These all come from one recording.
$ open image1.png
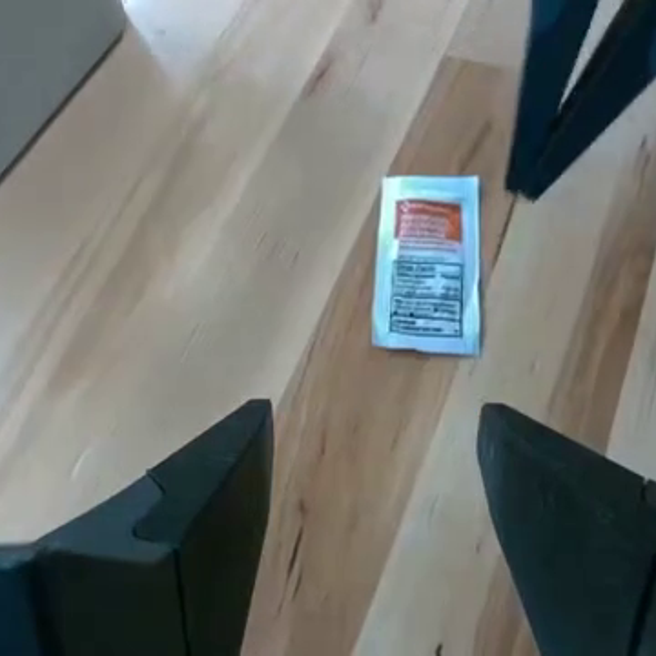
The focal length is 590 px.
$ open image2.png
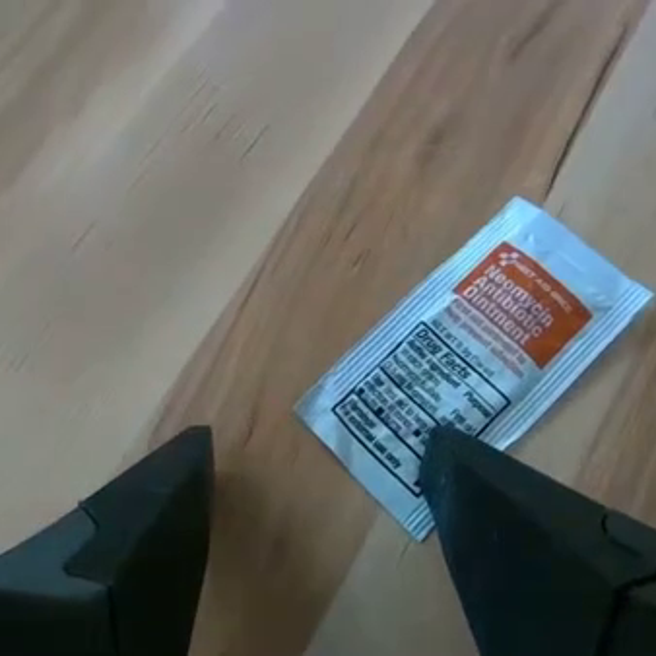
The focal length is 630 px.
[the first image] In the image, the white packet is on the right.
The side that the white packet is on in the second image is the right.
